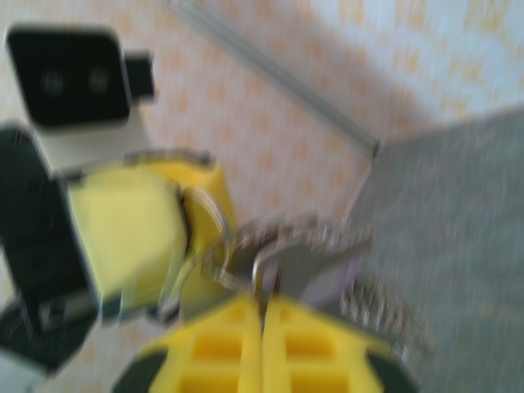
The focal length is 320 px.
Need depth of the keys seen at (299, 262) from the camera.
4 inches.
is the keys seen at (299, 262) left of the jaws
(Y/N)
N.
